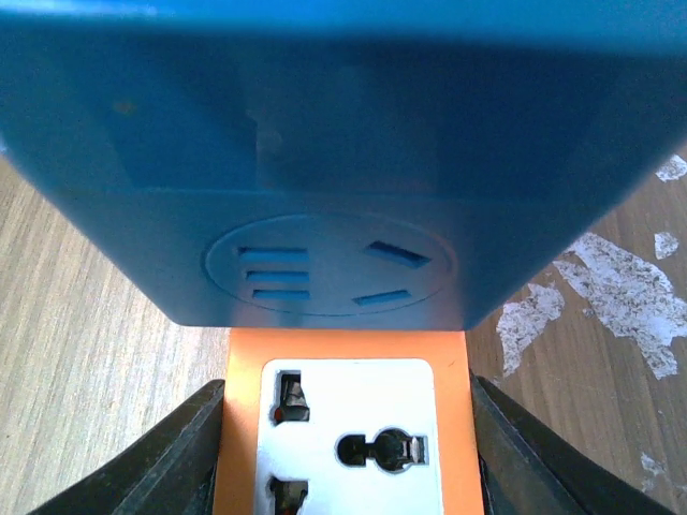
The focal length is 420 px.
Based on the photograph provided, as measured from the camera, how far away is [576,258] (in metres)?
0.128

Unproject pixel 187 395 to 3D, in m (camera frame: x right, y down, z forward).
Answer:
(-0.043, 0.037, 0.113)

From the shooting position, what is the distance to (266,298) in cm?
6.4

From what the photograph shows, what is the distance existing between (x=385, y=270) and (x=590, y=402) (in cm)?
8.8

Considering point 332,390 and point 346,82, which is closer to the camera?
point 346,82

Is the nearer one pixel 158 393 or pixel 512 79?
pixel 512 79

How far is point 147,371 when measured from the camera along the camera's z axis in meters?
0.116

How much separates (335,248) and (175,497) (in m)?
0.047

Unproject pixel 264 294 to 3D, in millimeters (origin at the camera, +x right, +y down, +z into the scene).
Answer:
(-12, 5, 64)

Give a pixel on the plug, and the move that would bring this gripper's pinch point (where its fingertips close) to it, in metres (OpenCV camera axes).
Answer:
(344, 392), offset (-0.001, -0.007, -0.015)

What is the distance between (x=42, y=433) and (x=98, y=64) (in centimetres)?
11.6

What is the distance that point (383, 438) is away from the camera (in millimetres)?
64

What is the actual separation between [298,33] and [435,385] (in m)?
0.069

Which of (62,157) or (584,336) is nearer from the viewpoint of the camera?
(62,157)

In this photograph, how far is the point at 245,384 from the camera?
0.082 m

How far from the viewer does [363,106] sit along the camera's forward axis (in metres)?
0.034

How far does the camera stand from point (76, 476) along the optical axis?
0.105m

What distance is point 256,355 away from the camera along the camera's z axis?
0.083 meters
